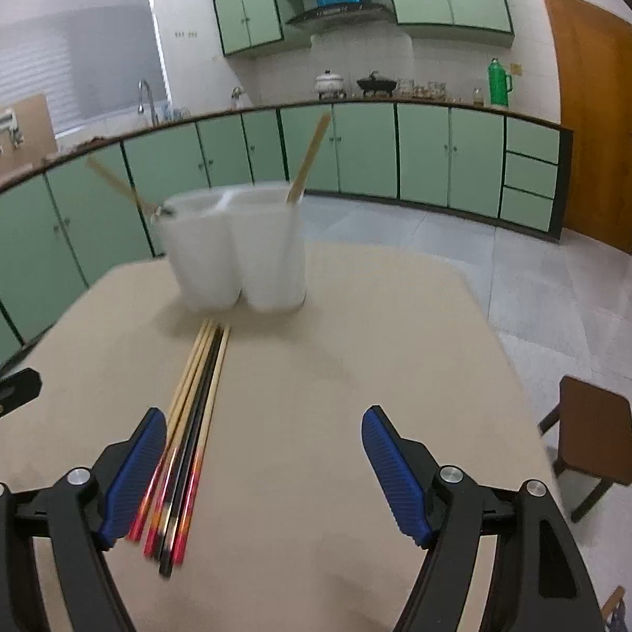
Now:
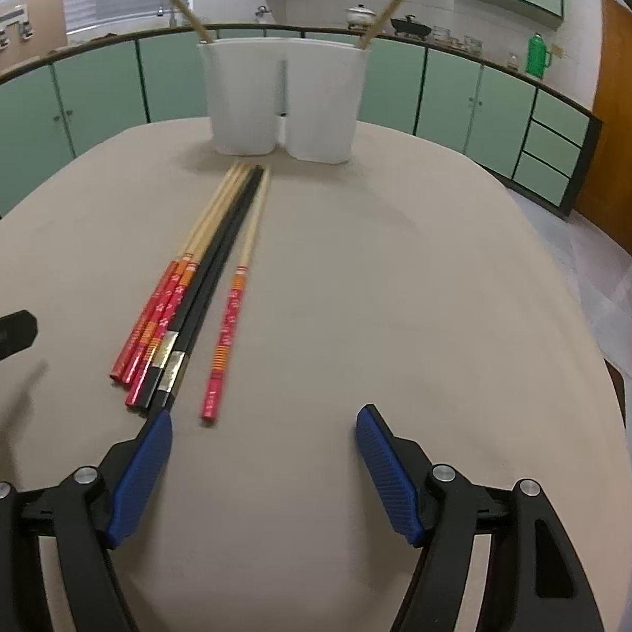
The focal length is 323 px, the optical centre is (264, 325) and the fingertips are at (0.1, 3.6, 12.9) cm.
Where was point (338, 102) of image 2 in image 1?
[281, 260]
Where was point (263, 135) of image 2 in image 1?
[225, 289]
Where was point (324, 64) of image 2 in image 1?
[262, 231]
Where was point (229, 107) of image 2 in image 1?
[191, 273]
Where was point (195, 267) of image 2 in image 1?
[176, 453]
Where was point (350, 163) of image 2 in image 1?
[304, 307]
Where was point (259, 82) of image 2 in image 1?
[212, 249]
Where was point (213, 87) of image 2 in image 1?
[173, 258]
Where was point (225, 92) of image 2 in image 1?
[186, 262]
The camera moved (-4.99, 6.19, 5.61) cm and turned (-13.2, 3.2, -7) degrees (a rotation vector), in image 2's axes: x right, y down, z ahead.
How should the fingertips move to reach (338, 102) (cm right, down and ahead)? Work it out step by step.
In image 1: (281, 260)
Lens distortion: too large to triangulate
Depth ~ 21.6 cm
Right of the camera ~ 6.1 cm
Down from the camera ~ -18.5 cm
Offset = (right, down, depth) - fingertips = (6.1, -18.5, 21.6) - (0.1, 3.6, 12.9) = (6.0, -22.1, 8.7) cm
Is that point where the fingertips would close? no
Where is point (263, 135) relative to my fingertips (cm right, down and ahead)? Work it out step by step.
In image 1: (225, 289)
Lens distortion: too large to triangulate
Depth ~ 26.0 cm
Right of the camera ~ -0.1 cm
Down from the camera ~ -17.5 cm
Offset = (right, down, depth) - fingertips = (-0.1, -17.5, 26.0) - (0.1, 3.6, 12.9) = (-0.2, -21.1, 13.1) cm
Is that point where the fingertips would close? no
